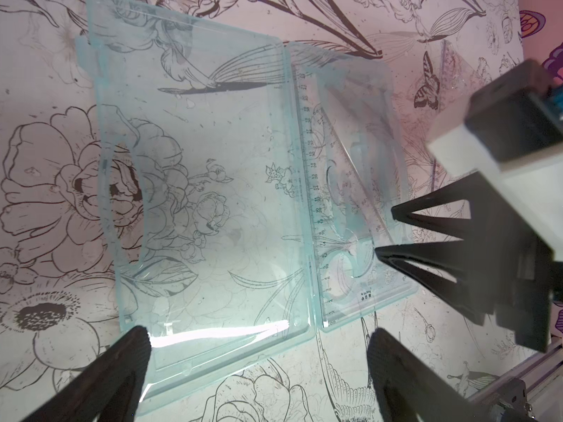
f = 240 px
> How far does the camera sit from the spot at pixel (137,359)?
About 3.2 inches.
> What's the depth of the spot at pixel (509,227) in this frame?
About 6.4 inches.
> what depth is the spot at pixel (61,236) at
About 5.3 inches.
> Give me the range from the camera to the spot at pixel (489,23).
About 18.3 inches.
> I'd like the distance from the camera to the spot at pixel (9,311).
About 4.8 inches.
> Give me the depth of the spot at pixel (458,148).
About 5.4 inches.
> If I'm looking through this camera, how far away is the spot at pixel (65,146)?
About 5.4 inches.
